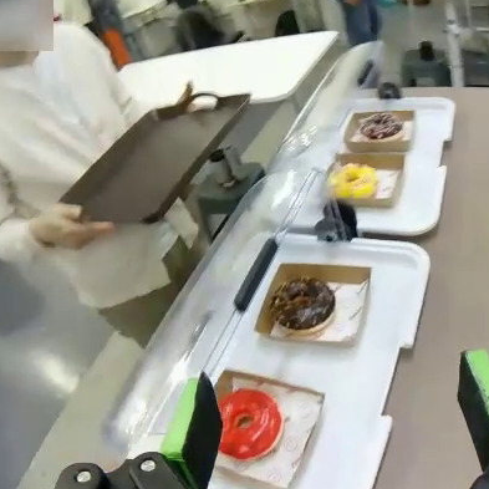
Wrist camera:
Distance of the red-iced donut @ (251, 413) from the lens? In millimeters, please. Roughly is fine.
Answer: 510 mm
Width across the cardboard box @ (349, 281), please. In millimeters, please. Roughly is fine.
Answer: 144 mm
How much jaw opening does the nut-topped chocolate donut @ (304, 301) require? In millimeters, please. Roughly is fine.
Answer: 91 mm
